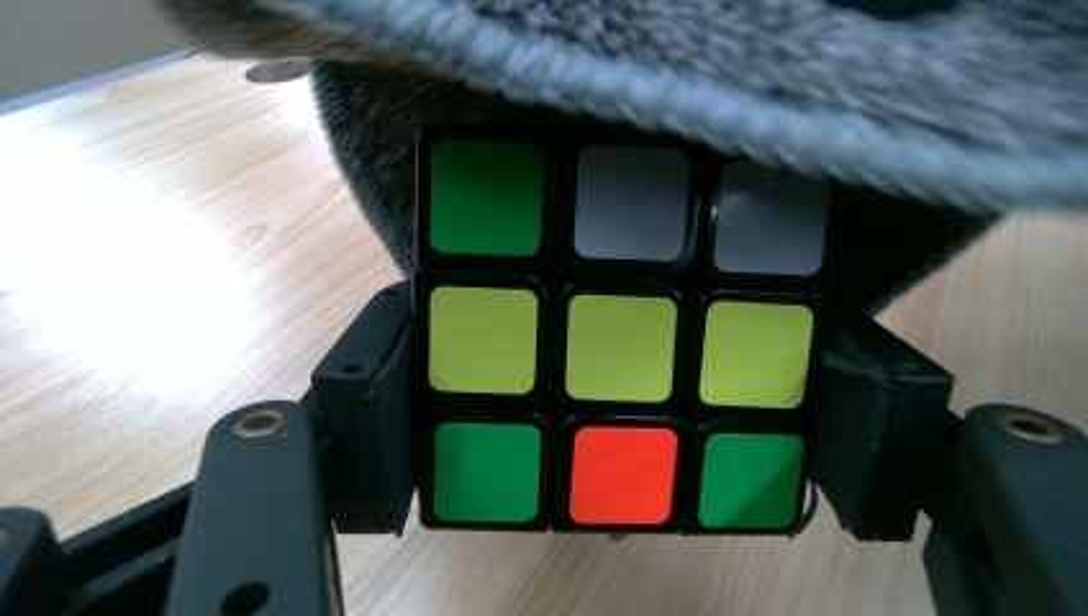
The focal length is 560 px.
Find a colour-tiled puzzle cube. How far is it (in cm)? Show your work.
Pixel: (622, 278)
Opposite edges: (417, 327), (817, 341)
Apparent span = sqrt((817 - 417)^2 + (341 - 327)^2) = 400 px
True span ≈ 6.1 cm
Distance from the camera = focal length * true span / apparent span = 560 * 6.1 / 400 = 8.5 cm
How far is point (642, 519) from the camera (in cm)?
8.9
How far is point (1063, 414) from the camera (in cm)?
17.9
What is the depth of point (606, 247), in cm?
8.3
